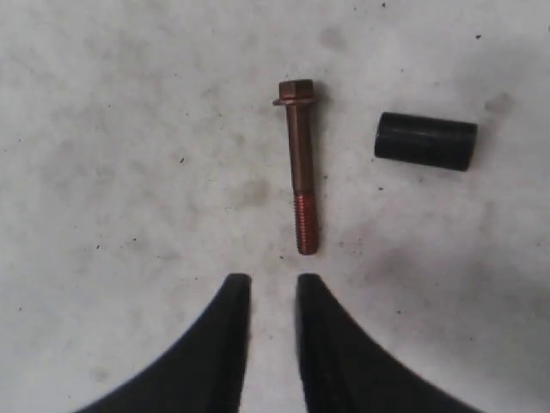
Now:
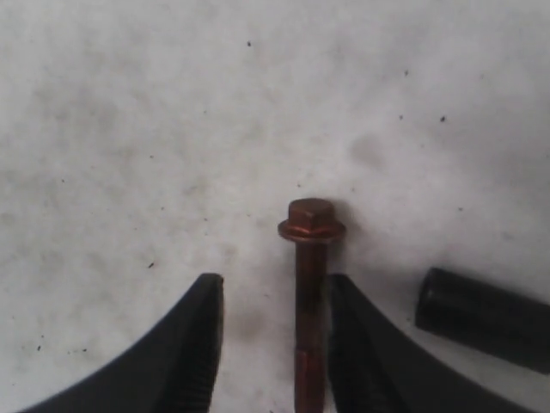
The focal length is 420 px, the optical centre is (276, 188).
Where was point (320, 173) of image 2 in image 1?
[301, 62]
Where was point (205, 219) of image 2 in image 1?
[220, 116]
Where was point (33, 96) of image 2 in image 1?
[83, 45]
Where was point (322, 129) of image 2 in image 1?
[299, 29]
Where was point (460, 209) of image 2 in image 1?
[403, 69]
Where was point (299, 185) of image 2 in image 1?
[287, 75]
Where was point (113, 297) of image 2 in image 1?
[154, 192]
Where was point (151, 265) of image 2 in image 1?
[182, 160]
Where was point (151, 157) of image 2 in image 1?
[175, 75]
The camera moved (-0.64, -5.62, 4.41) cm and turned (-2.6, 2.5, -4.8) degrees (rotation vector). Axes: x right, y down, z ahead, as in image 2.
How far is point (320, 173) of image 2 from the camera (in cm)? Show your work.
Match in image 1: (301, 62)
Lens distortion: small
With the camera's turn undone = (301, 62) rotated by (2.6, -2.5, 4.8) degrees = (294, 43)
Shift in y = 43 - 173 = -130 px
Pixels from centre = 43 - 188 = -145 px
Depth = (focal length × move down - pixels from centre × move ahead) / shift = (420 × (-5.62) - (-145) × 4.41) / (-130) = (-2360.4 - (-639.45)) / (-130) = -1720.95 / (-130) = 13.2 cm
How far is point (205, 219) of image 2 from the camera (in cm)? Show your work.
Match in image 1: (220, 116)
Lens distortion: small
With the camera's turn undone = (220, 116) rotated by (2.6, -2.5, 4.8) degrees = (208, 90)
Shift in y = 90 - 219 = -129 px
Pixels from centre = 90 - 188 = -98 px
Depth = (focal length × move down - pixels from centre × move ahead) / shift = (420 × (-5.62) - (-98) × 4.41) / (-129) = (-2360.4 - (-432.18)) / (-129) = -1928.22 / (-129) = 14.9 cm
